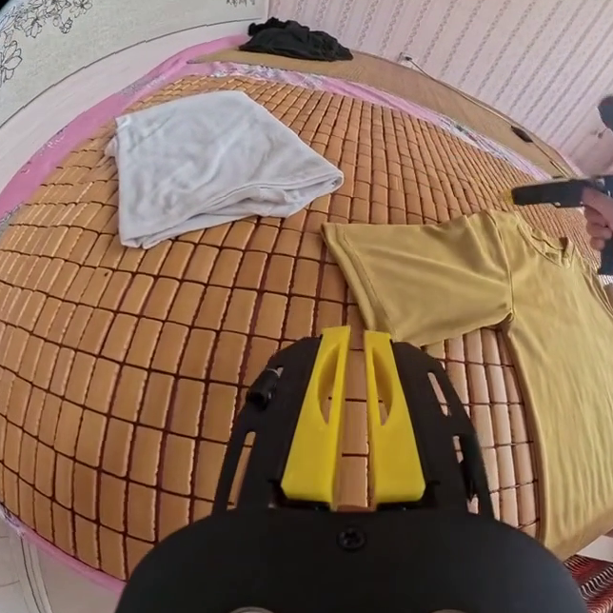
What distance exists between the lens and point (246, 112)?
357 millimetres

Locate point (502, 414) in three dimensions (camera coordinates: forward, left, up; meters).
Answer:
(0.187, -0.175, -0.098)

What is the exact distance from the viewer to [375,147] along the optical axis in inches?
15.53

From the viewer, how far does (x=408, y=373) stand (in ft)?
0.290

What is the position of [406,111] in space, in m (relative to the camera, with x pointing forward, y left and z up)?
(0.563, -0.231, 0.513)

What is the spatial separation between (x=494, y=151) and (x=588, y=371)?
2.221 ft

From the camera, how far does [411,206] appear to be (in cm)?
31.9

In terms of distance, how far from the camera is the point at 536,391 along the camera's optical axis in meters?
0.201

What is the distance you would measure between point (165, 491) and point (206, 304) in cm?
14.0

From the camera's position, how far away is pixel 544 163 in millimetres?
743

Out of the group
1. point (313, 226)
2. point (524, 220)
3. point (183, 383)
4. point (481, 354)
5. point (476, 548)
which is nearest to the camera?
point (476, 548)

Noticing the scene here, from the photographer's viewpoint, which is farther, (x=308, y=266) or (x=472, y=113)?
(x=472, y=113)

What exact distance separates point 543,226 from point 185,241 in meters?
0.641

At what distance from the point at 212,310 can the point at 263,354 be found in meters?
0.055

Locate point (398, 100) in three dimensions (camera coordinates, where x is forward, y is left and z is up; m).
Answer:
(0.612, -0.227, 0.596)

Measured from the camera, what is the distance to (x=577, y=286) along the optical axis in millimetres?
326

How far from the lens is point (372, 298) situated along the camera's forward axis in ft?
0.746

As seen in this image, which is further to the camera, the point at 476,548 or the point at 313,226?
the point at 313,226

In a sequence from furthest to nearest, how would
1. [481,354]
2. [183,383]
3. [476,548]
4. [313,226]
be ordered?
[313,226]
[481,354]
[183,383]
[476,548]

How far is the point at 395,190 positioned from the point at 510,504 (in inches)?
15.03

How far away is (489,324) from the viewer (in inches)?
9.20

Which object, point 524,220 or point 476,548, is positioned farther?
point 524,220

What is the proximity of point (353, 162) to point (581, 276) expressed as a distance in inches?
19.66
